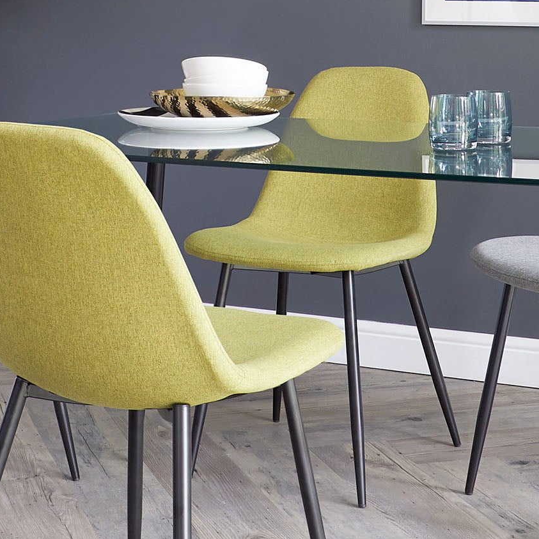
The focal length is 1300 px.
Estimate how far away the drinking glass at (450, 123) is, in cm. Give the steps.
Endpoints: (450, 94), (450, 152)
Real size ≈ 10.4 cm
Apparent size = 152 − 94 = 58 px
Distance = focal length × real size ÷ apparent size = 1300 × 10.4 ÷ 58 = 233.1 cm
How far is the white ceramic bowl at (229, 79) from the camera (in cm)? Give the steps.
Endpoints: (184, 75), (267, 78)
Real size ≈ 16.4 cm
Apparent size = √((267 − 184)² + (78 − 75)²) = 83 px
Distance = focal length × real size ÷ apparent size = 1300 × 16.4 ÷ 83 = 256.9 cm
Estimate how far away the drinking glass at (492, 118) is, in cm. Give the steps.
Endpoints: (488, 90), (488, 146)
Real size ≈ 10.2 cm
Apparent size = 146 − 90 = 56 px
Distance = focal length × real size ÷ apparent size = 1300 × 10.2 ÷ 56 = 236.8 cm
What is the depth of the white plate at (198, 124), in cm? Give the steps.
Endpoints: (119, 111), (278, 117)
Real size ≈ 30.4 cm
Apparent size = √((278 − 119)² + (117 − 111)²) = 159 px
Distance = focal length × real size ÷ apparent size = 1300 × 30.4 ÷ 159 = 248.6 cm
